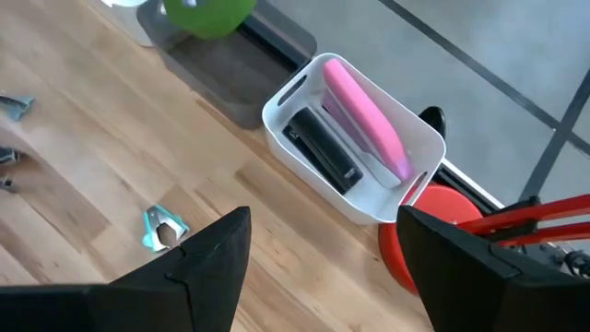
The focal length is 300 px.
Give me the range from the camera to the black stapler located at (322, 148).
Along the camera's viewing axis, the black stapler located at (322, 148) is 37 centimetres out.
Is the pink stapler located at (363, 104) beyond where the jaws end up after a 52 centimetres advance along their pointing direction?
no
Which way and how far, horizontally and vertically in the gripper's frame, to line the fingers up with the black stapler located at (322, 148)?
To center the black stapler located at (322, 148) on the tool axis, the gripper moves 2 centimetres right and 5 centimetres down.
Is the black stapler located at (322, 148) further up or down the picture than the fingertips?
The black stapler located at (322, 148) is further up in the picture.
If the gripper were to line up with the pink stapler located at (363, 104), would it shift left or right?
To bring the tool in line with the pink stapler located at (363, 104), nudge it right.
